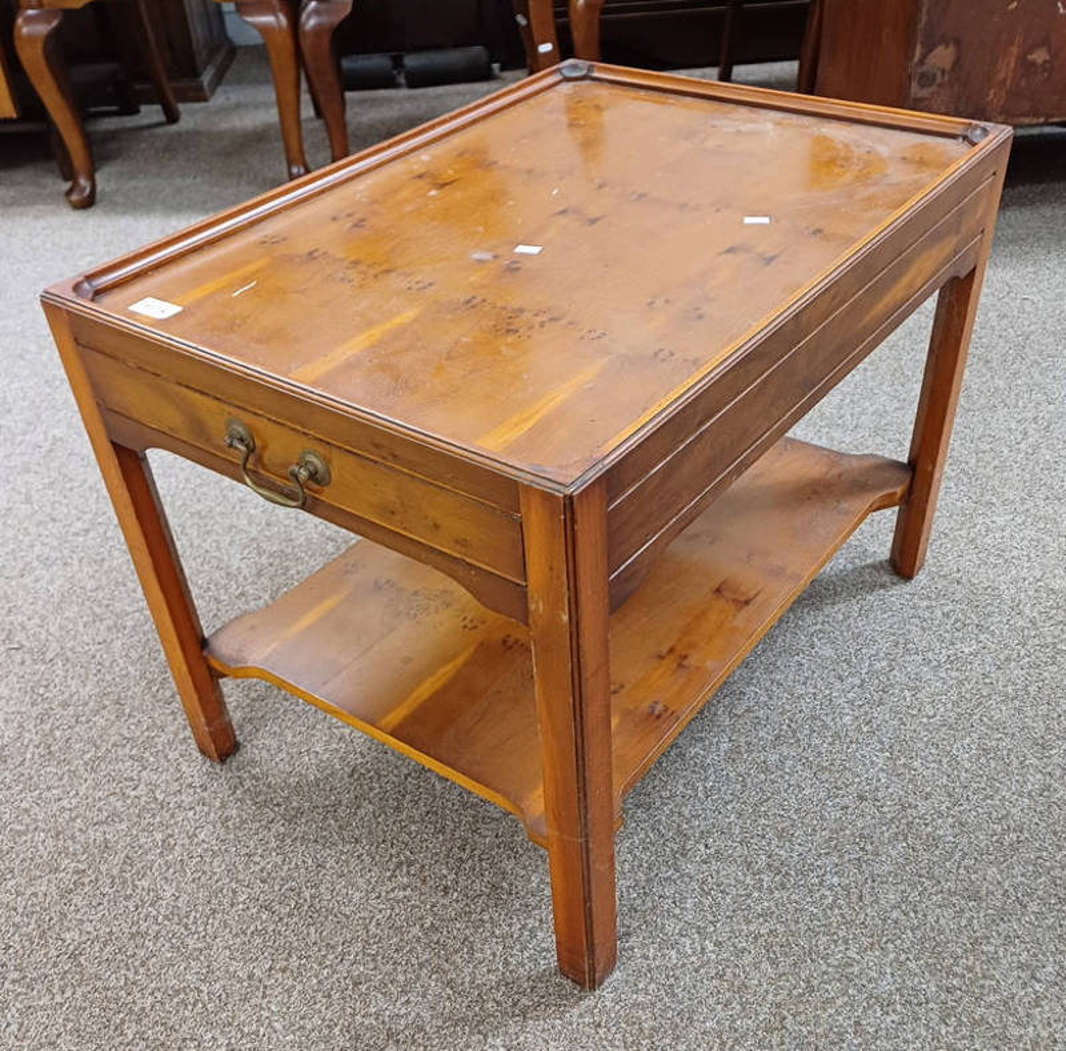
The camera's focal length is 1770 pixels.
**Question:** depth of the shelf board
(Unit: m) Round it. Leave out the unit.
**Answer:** 1.6

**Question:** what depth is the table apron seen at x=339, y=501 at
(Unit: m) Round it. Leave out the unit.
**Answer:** 1.3

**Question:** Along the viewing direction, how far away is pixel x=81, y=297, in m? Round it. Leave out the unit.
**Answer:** 1.4

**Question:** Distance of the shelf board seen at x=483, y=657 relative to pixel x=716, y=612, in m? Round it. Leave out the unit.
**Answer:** 0.2

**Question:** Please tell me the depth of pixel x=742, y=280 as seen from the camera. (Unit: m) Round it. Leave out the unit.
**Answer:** 1.4

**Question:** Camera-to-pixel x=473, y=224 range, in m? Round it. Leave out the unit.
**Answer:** 1.5

